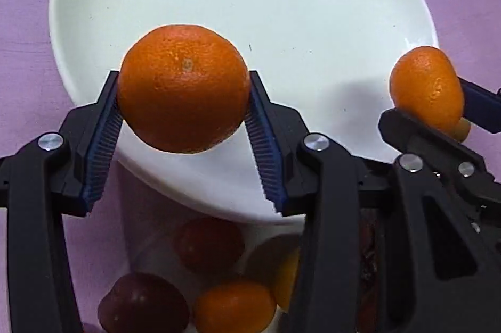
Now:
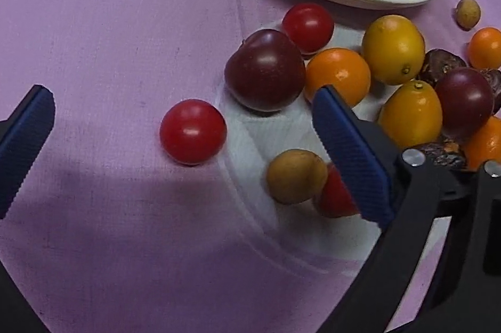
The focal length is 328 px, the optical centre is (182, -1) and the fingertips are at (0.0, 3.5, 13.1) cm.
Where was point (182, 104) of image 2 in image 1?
out of view
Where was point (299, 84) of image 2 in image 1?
[183, 325]
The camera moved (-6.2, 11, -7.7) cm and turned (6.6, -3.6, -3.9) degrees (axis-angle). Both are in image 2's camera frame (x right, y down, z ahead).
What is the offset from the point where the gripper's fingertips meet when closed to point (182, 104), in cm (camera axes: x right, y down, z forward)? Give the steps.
Same point in image 1: out of view, so can't triangulate
Depth by eye ≈ 13.3 cm
Right of the camera = (x − centre x) × depth ÷ focal length = (182 − 182) × 13.3 ÷ 328 = 0.0 cm
Down from the camera = (y − centre y) × depth ÷ focal length = (104 − (-1)) × 13.3 ÷ 328 = 4.3 cm
Offset = (right, down, depth) − fingertips = (0.0, 4.3, 13.3) − (0.0, 3.5, 13.1) = (0.0, 0.8, 0.2) cm
Is that point where the fingertips would close? yes
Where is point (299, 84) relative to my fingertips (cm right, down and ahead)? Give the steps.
Same point in image 1: (183, 325)
Lens distortion: too large to triangulate
Depth by eye ≈ 14.3 cm
Right of the camera ≈ 5.5 cm
Down from the camera ≈ 4.0 cm
Offset = (right, down, depth) − fingertips = (5.5, 4.0, 14.3) − (0.0, 3.5, 13.1) = (5.5, 0.5, 1.2) cm
Is that point where the fingertips would close? no
